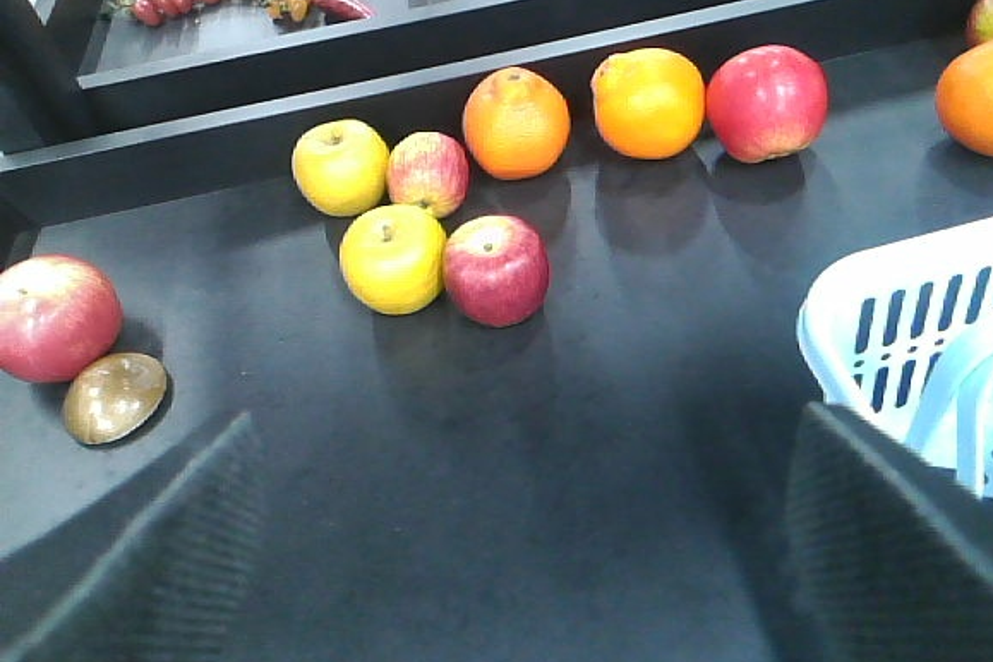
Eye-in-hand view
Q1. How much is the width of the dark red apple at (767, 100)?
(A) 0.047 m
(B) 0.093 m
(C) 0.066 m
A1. B

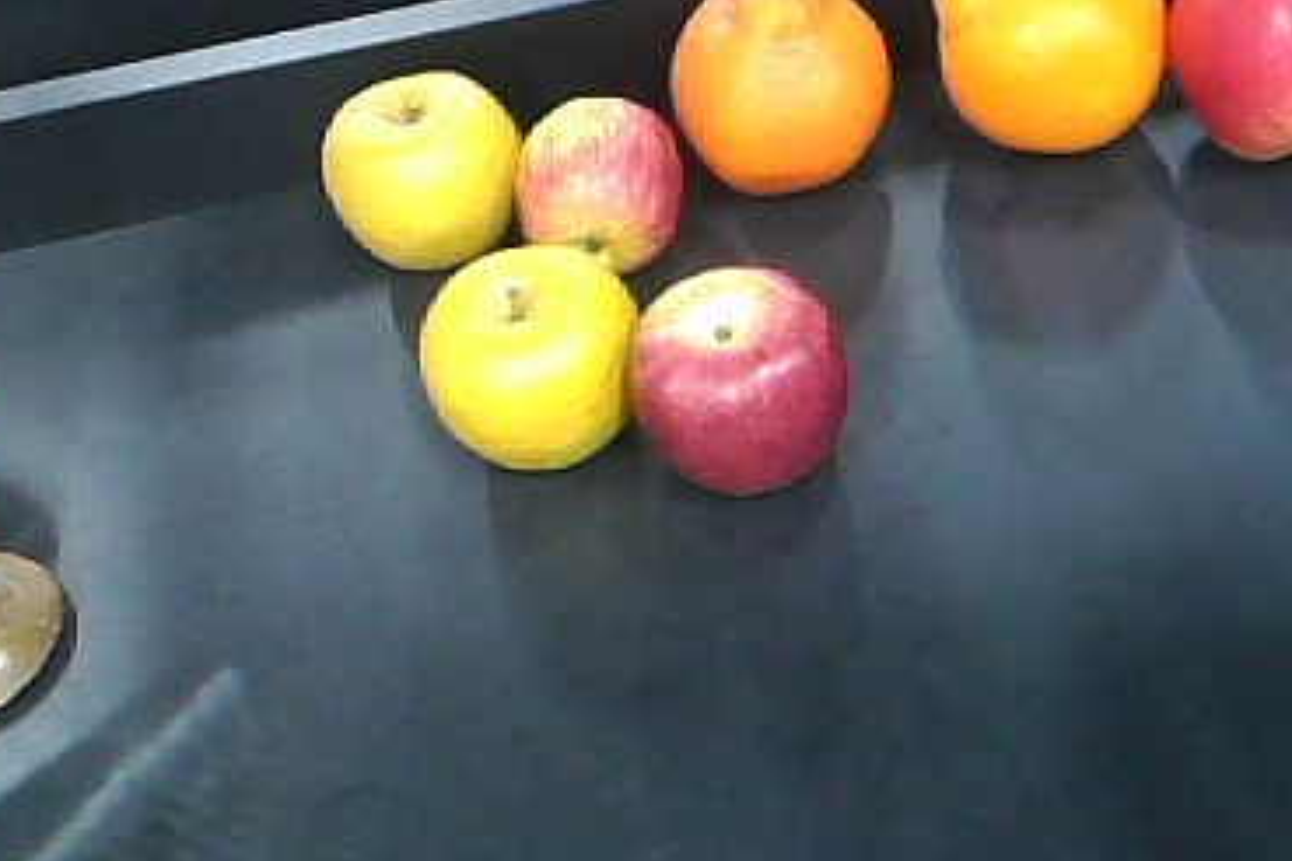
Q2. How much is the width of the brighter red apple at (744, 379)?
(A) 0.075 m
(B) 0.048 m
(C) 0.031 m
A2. A

